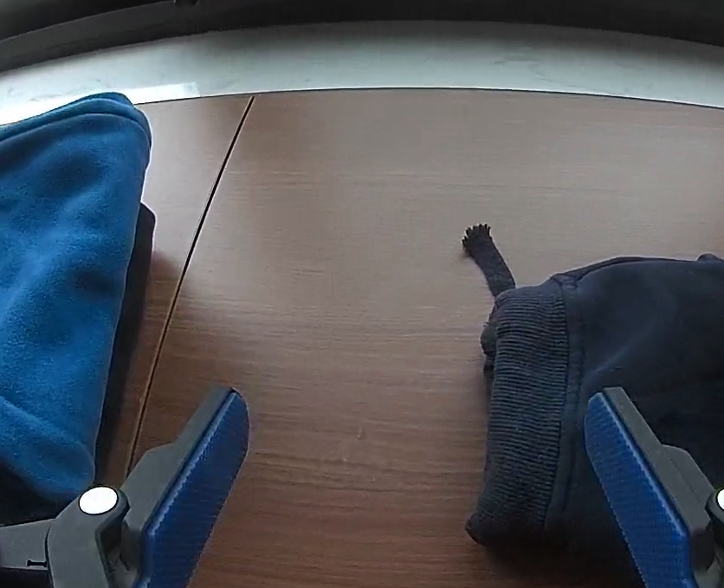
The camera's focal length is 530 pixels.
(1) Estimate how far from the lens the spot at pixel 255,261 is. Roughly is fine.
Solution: Depth: 307 millimeters.
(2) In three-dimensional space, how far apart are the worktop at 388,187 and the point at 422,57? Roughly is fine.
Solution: Looks like 164 millimeters.
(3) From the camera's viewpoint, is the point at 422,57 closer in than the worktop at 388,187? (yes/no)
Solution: No.
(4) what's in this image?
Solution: A gripper's two blue-padded fingers reach over a brown wood-grain surface, with a blue fleecy fabric on the left and a dark garment with a ribbed band and a drawstring on the right.
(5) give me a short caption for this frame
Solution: Gripper over table with folded fabrics
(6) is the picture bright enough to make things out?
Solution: Yes, it's lit well enough, though the dark fabric loses some detail.
